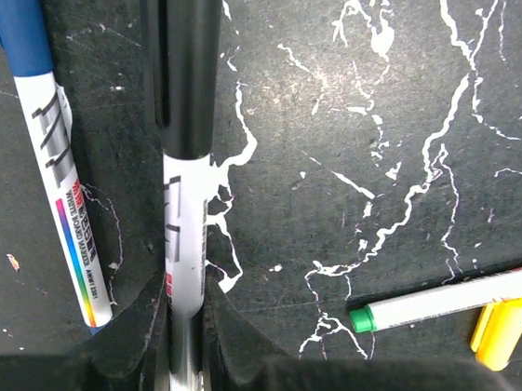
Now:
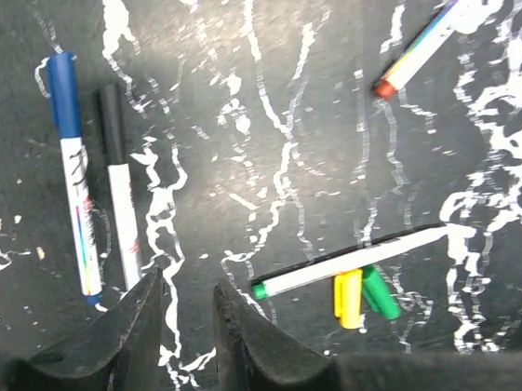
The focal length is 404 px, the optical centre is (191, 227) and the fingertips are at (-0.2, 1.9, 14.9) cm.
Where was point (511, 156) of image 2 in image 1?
out of view
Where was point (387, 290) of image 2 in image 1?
out of view
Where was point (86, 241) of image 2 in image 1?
[80, 253]
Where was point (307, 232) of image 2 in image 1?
[458, 234]
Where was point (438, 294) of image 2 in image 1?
out of view
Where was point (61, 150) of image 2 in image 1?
[19, 97]
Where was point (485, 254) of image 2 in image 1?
out of view
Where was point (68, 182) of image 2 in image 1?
[39, 159]
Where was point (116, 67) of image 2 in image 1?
out of view
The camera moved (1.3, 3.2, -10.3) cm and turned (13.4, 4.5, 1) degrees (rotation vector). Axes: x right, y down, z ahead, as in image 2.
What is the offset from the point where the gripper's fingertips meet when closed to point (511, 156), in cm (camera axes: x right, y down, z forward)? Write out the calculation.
Match in image 1: out of view, so can't triangulate
Estimated depth ≈ 24.4 cm
Right of the camera ≈ 19.6 cm
Down from the camera ≈ -4.3 cm
From the fingertips = (right, down, depth) - fingertips = (19.6, -4.3, 24.4) - (-0.2, 1.9, 14.9) = (19.8, -6.2, 9.5) cm
Between the fingers? no
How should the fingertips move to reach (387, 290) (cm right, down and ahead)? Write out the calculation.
Match in image 1: out of view, so can't triangulate
Estimated depth ≈ 26.0 cm
Right of the camera = (x - centre x) × depth / focal length = (387 - 191) × 26.0 / 404 = 12.6 cm
Down from the camera = (y - centre y) × depth / focal length = (290 - 227) × 26.0 / 404 = 4.1 cm
From the fingertips = (right, down, depth) - fingertips = (12.6, 4.1, 26.0) - (-0.2, 1.9, 14.9) = (12.8, 2.2, 11.1) cm
Between the fingers? no
